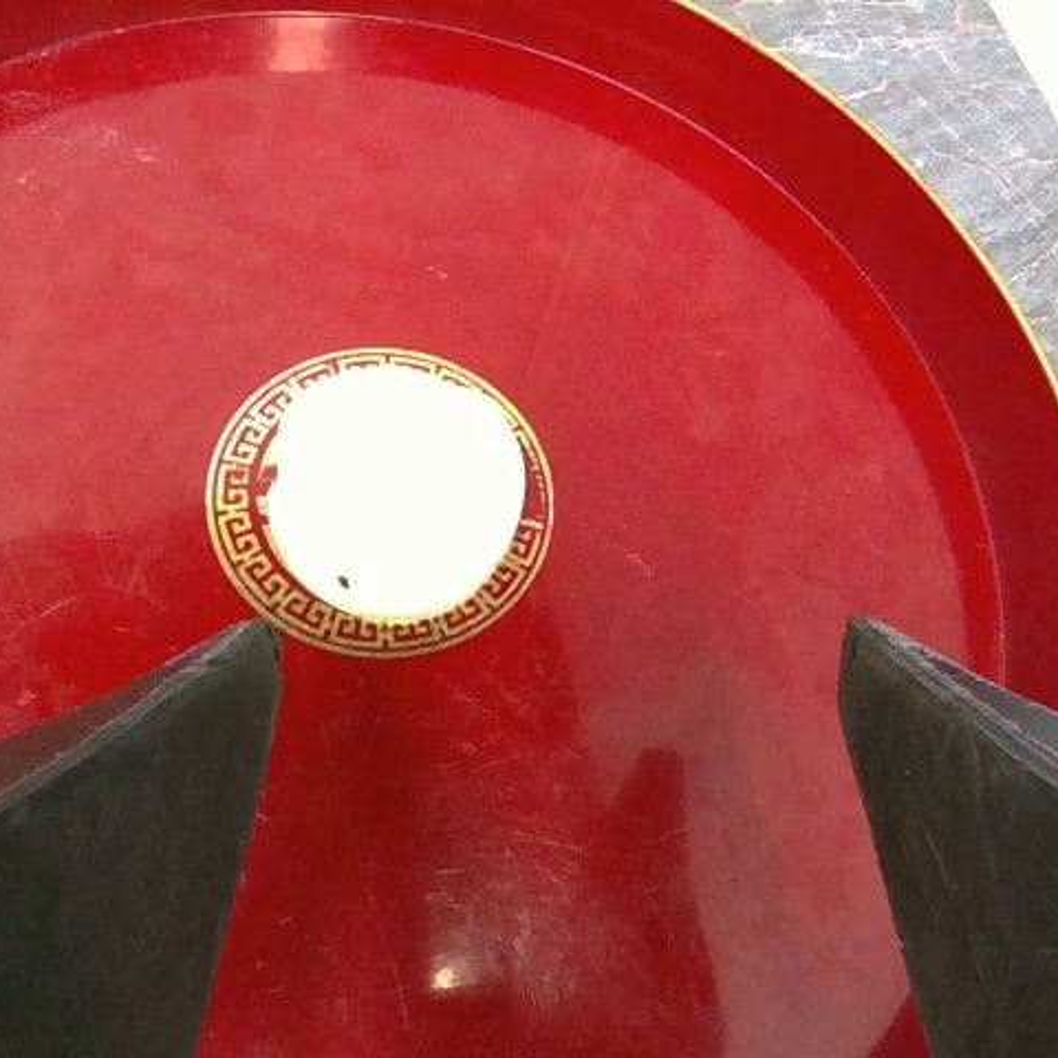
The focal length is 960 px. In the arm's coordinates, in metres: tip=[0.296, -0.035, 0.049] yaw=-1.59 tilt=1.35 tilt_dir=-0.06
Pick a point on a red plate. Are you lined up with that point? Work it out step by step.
Red plate: at (36, 221)
Going straight down, the gripper lands at: (518, 710)
Offset right in the picture ≈ -0.109 m
Offset up in the picture ≈ 0.100 m
Picture right, in the arm's axes = (cos(yaw), sin(yaw)) = (cos(-1.59), sin(-1.59)) = (-0.019, -1.000)
Picture up, in the arm's axes = (-sin(yaw), cos(yaw)) = (1.000, -0.019)
Move = offset right × picture right + offset up × picture up = -0.109 × (-0.019, -1.000) + 0.100 × (1.000, -0.019) = (0.102, 0.107) m
Goal = tip + move = (0.296, -0.035) + (0.102, 0.107) = (0.398, 0.072) m
Distance to move = √(0.102² + 0.107²) = 0.148 m
Lined up (within 0.02 m)? 0.148 ≥ 0.02, so no
